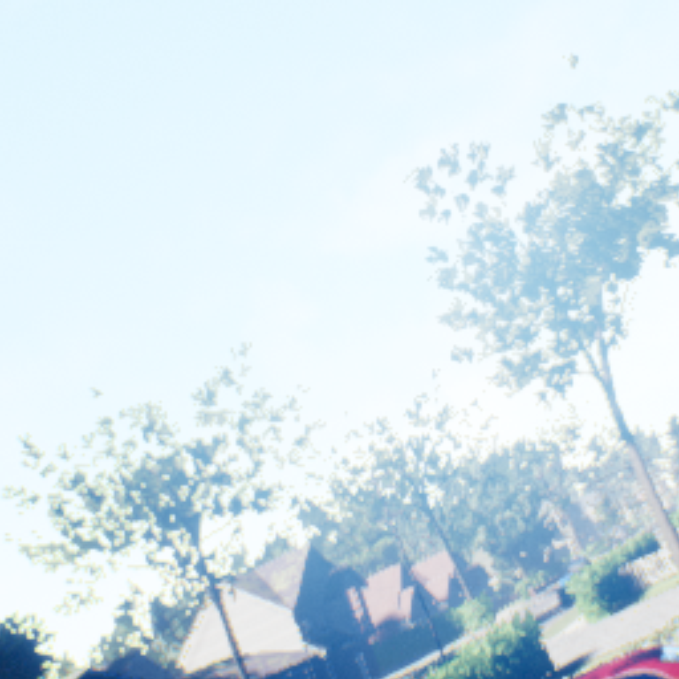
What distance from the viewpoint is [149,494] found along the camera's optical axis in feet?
165

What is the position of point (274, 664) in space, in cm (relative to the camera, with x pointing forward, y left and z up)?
(6143, 386, -2154)

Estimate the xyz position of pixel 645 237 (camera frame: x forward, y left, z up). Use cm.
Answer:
(3635, -1384, 469)

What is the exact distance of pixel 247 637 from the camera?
67.8 metres

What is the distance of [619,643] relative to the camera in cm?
2643

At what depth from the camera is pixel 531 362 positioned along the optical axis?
41288 mm

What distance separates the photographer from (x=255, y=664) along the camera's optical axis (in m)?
62.2

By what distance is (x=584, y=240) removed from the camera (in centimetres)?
4103

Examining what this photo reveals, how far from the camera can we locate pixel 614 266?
1708 inches

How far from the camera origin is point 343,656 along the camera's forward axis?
228ft

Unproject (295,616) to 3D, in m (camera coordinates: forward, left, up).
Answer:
(66.50, 2.67, -20.01)

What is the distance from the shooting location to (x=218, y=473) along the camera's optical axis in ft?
167
